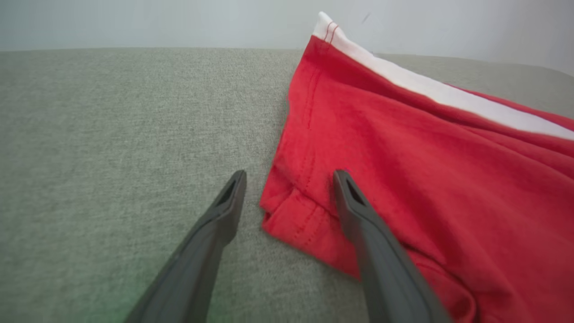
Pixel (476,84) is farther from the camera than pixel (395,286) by 198 mm.
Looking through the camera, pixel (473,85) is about 259 mm away.
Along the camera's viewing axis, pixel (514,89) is 272 mm out.
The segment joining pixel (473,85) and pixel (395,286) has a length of 315 mm.
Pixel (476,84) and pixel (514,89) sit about 70 mm from each other.
